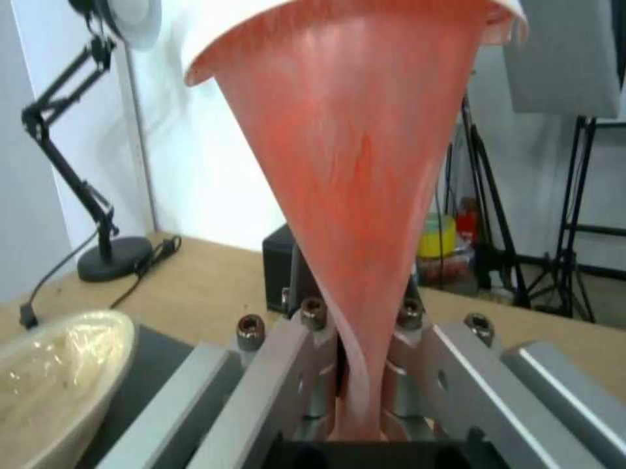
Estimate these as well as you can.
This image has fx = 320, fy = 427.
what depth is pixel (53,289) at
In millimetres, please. approx. 621 mm
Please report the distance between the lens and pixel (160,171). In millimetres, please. approx. 806 mm
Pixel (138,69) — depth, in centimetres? approx. 76 cm
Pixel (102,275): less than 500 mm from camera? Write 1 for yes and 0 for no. 0
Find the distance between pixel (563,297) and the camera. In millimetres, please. approx. 1658 mm
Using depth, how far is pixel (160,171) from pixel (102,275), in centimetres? approx. 25 cm
